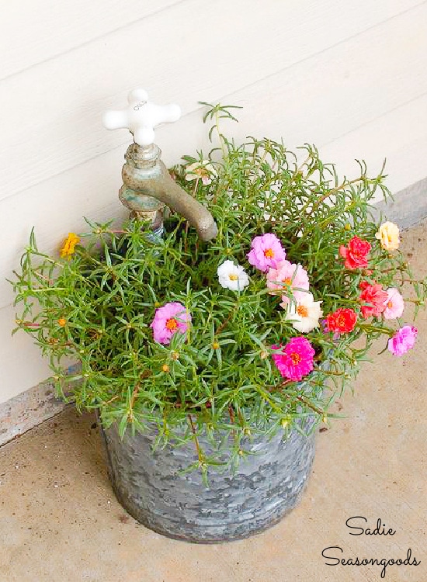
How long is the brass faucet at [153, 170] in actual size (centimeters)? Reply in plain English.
Physically, the brass faucet at [153, 170] is about 18.5 centimeters in length.
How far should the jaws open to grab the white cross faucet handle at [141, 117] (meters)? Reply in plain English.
The white cross faucet handle at [141, 117] has a width of 0.086 meters.
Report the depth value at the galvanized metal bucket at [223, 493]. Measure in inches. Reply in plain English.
The distance between the lens and the galvanized metal bucket at [223, 493] is 58.5 inches.
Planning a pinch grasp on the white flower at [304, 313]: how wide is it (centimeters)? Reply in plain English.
The width across the white flower at [304, 313] works out to 4.8 centimeters.
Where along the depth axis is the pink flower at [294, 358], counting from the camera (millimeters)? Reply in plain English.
The distance between the lens and the pink flower at [294, 358] is 1320 millimeters.
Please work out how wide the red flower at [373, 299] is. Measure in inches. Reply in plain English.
The estimated width of the red flower at [373, 299] is 1.4 inches.
